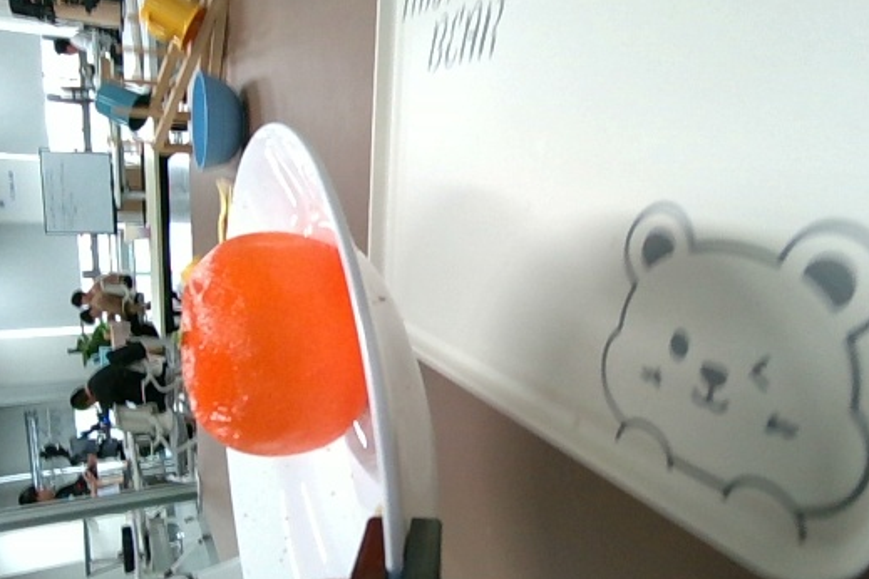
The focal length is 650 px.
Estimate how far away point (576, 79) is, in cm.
28.5
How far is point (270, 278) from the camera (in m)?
0.19
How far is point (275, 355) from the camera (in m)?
0.18
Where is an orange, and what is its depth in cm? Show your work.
Location: (272, 362)
Edges: (254, 235), (285, 454)
Apparent size = sqrt((285 - 254)**2 + (454 - 235)**2) = 221 px
Real size ~ 6.8 cm
Depth = focal length * real size / apparent size = 650 * 6.8 / 221 = 20.0 cm
